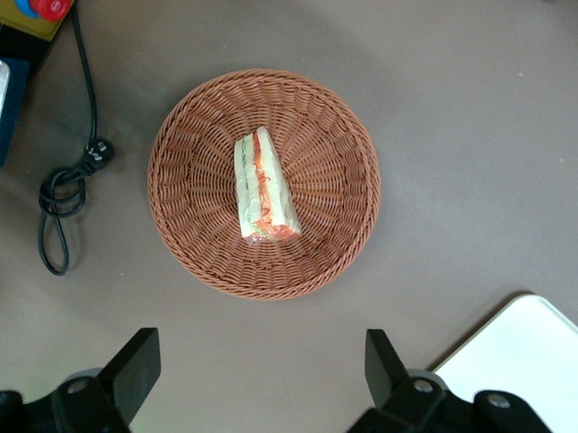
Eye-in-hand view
Operator: Width of the basket please. (in centimeters) Roughly is fine.
Robot: Approximately 29 centimetres.
Operator: The sandwich or the basket: which one is farther away from the camera?
Robot: The basket.
